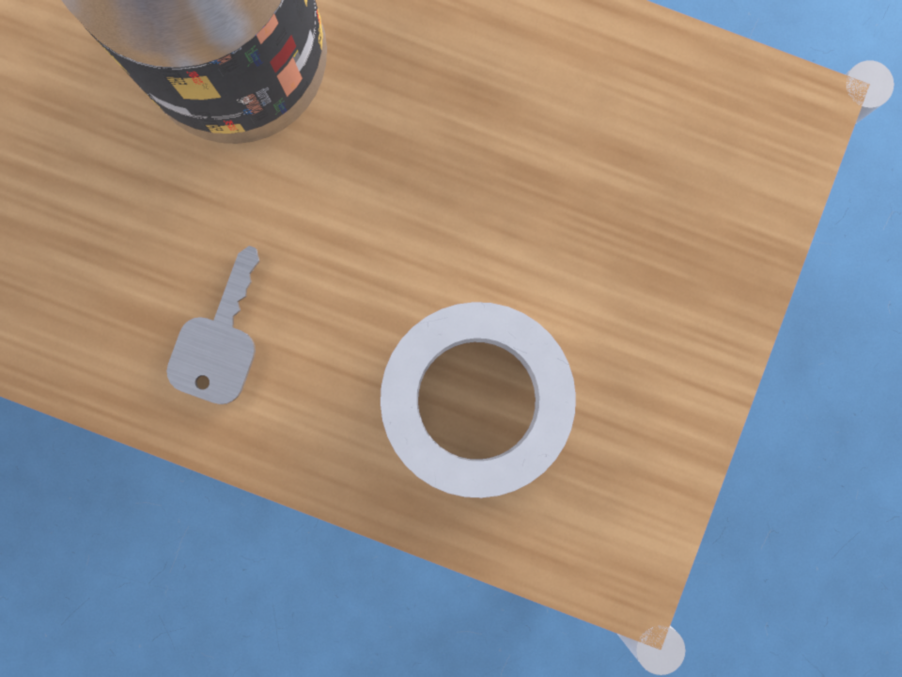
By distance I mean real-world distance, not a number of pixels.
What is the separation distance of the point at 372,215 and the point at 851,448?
0.401 meters

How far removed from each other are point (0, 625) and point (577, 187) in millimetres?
447

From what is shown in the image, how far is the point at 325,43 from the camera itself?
40.4cm

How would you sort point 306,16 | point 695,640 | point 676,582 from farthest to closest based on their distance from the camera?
point 695,640 > point 676,582 > point 306,16

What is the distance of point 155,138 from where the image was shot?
0.408 meters

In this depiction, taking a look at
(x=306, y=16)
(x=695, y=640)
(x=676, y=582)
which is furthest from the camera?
(x=695, y=640)

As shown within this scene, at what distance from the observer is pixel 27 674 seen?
0.724 m

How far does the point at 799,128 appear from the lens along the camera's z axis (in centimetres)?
40.8

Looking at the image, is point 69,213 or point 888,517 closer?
point 69,213

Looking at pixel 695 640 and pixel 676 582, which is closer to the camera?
pixel 676 582

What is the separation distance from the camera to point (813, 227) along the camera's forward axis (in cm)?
40.6

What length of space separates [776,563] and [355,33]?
416 mm

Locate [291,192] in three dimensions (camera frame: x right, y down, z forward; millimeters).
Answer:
(-44, -40, 407)

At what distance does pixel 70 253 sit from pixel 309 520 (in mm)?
343

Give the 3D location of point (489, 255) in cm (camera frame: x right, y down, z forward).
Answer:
(1.1, -2.3, 40.6)

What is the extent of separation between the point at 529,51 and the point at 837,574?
409mm

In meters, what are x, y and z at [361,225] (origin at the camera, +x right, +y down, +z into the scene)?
(-0.025, -0.031, 0.406)

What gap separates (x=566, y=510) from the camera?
402 millimetres

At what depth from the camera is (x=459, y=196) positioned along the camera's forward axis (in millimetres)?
407

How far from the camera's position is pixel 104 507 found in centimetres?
72.8

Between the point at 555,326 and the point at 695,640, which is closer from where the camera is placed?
the point at 555,326

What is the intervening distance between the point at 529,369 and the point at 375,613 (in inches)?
14.16

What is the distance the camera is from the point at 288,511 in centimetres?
72.8
